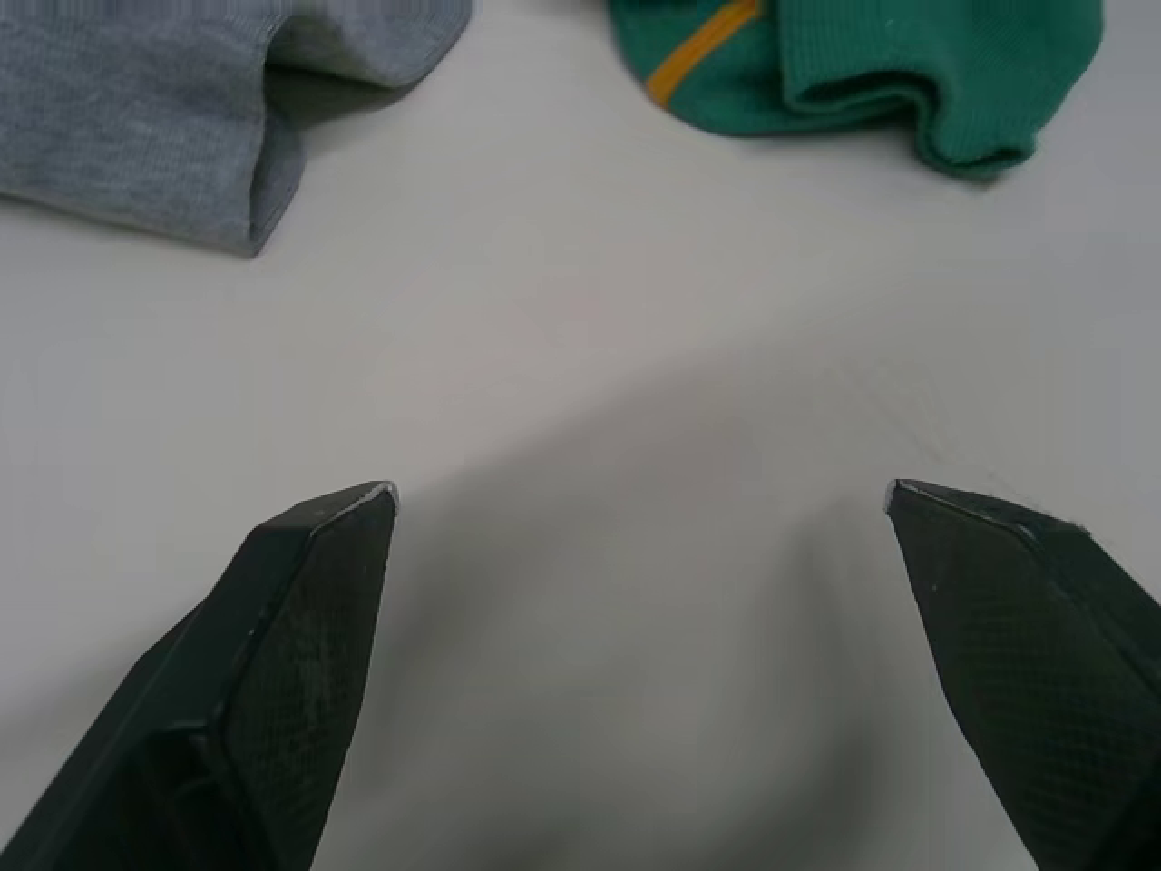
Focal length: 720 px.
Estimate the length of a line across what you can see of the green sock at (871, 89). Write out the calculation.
Actual span ≈ 10.5 cm
Endpoints: (644, 89), (1069, 89)
Span in the image = 1069 − 644 = 425 px
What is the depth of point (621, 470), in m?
0.132
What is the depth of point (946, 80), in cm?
15.1
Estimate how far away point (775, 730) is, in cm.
11.1
